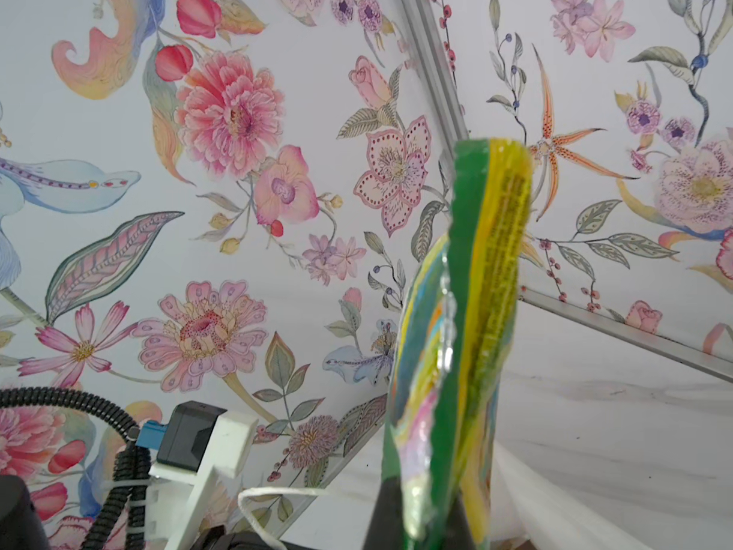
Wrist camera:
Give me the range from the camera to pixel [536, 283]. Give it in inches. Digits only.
29.0
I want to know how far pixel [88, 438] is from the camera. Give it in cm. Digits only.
51.3
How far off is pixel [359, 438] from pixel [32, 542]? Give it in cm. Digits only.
55.3
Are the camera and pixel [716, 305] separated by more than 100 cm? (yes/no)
No.
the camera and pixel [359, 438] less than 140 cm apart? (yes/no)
Yes.
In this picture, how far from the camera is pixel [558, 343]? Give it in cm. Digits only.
62.6
